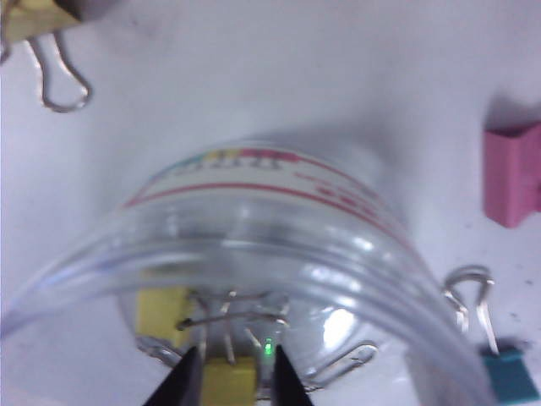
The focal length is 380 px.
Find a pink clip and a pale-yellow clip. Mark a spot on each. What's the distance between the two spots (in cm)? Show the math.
Pink clip: at (516, 172), depth: about 9.9 cm
Pale-yellow clip: at (230, 377), depth: about 13.2 cm
Gap in the image plane: about 10.3 cm
Depth gap = 13.2 - 9.9 = 3.3 cm
Straight-line distance = sqrt(gap in the image plane^2 + depth gap^2) = sqrt(10.3^2 + 3.3^2) = 10.8 cm
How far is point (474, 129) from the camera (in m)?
0.11
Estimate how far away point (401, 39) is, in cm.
9.8
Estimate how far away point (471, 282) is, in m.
0.12
